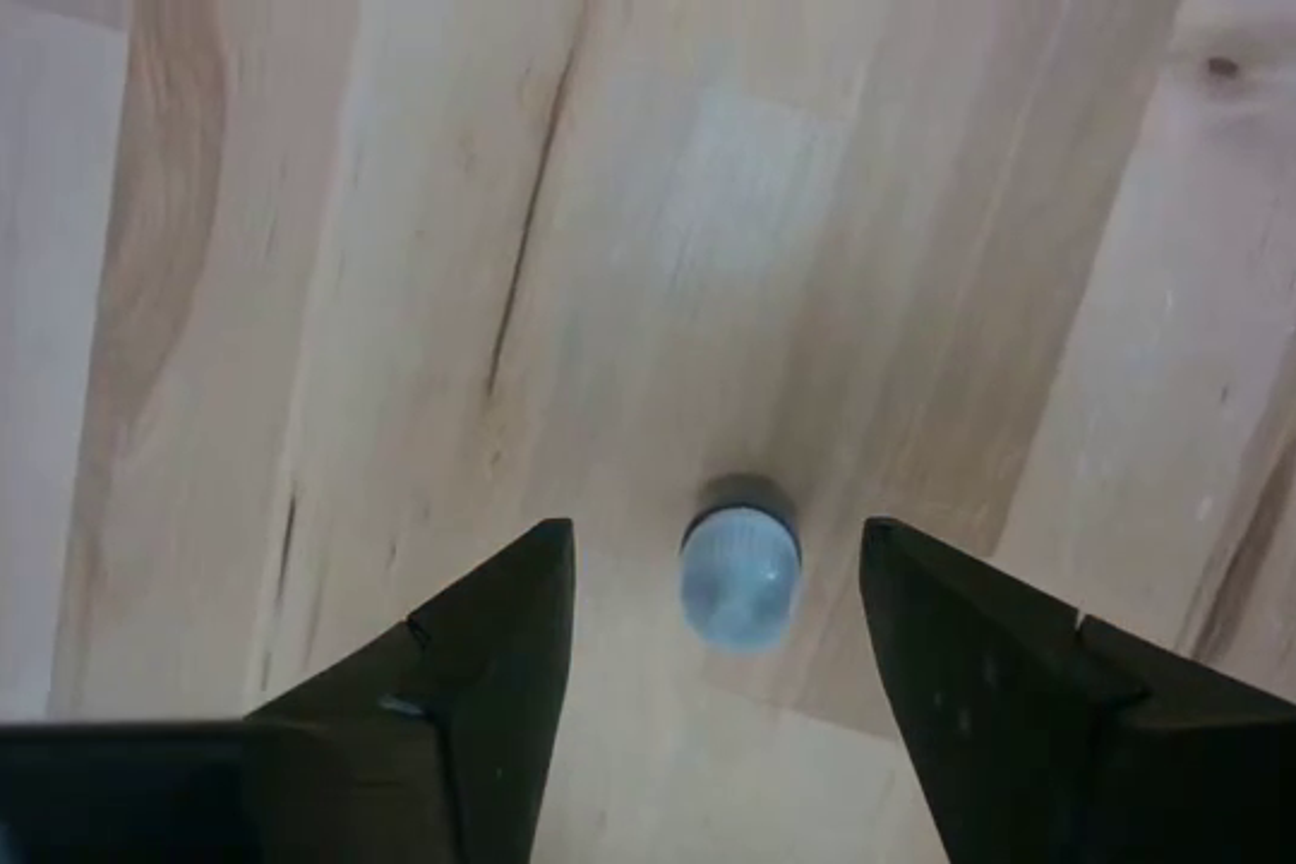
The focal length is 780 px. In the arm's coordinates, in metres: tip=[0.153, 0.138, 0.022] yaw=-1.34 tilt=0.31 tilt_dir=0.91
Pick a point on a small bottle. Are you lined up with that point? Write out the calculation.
Small bottle: at (742, 562)
Spot straight below the gripper: (737, 565)
Gap right in the image ≈ 0.001 m
Gap up in the image ≈ 0.003 m
Image right, in the arm's axes = (cos(yaw), sin(yaw)) = (cos(-1.34), sin(-1.34)) = (0.229, -0.973)
Image up, in the arm's axes = (-sin(yaw), cos(yaw)) = (0.973, 0.229)
Move = gap right × image right + gap up × image up = 0.001 × (0.229, -0.973) + 0.003 × (0.973, 0.229) = (0.003, 0.000) m
Target = tip + move = (0.153, 0.138) + (0.003, 0.000) = (0.156, 0.138) m
Distance to move = √(0.003² + 0.000²) = 0.003 m
Lined up (within 0.02 m)? 0.003 < 0.02, so yes
